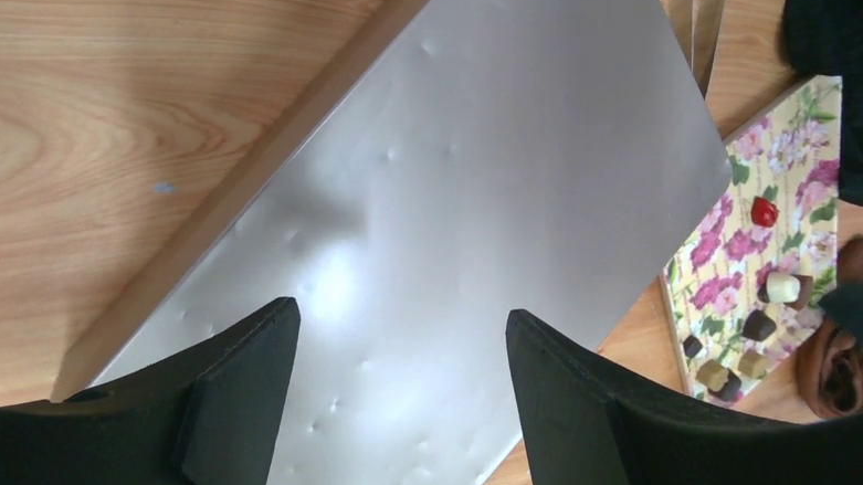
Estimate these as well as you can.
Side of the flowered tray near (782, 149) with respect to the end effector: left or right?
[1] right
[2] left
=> [1] right
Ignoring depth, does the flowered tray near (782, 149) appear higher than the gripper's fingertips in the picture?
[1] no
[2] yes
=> [2] yes
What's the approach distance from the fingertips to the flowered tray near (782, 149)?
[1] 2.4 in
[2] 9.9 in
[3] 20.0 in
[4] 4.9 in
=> [2] 9.9 in
